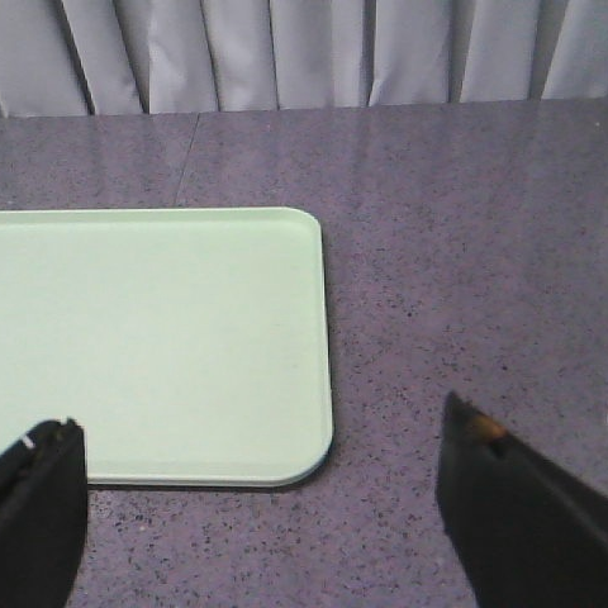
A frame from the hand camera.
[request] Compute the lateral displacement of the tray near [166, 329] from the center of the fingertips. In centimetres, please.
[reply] Roughly 5.9 cm to the left.
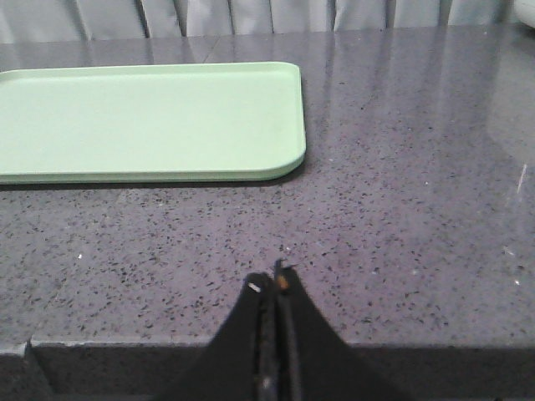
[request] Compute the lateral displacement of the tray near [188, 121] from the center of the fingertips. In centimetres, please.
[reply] Roughly 7.6 cm to the left.
